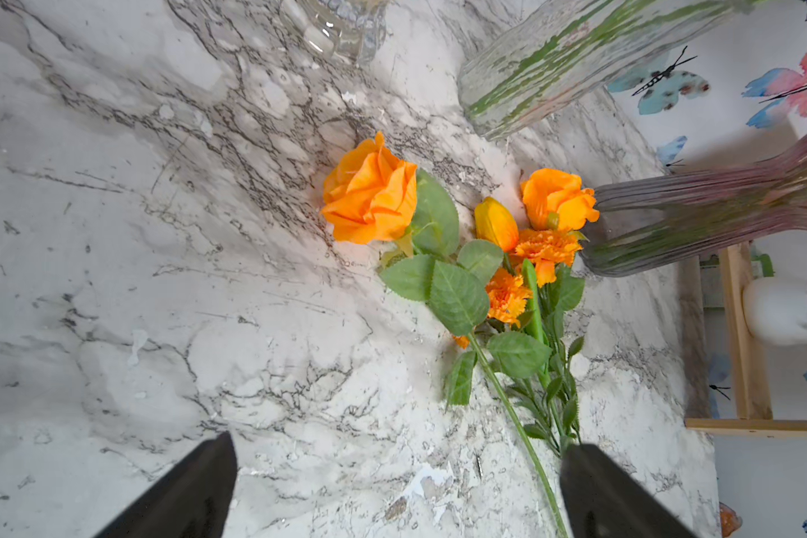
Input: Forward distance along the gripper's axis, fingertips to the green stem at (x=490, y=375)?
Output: approx. 155 millimeters
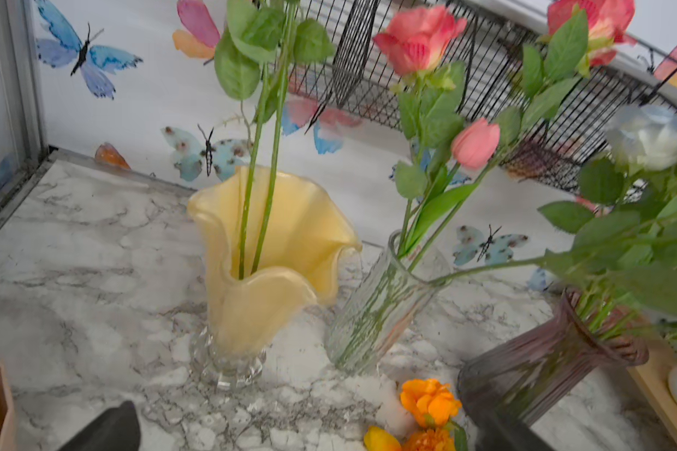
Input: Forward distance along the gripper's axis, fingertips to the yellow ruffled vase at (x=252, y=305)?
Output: approx. 170 millimeters
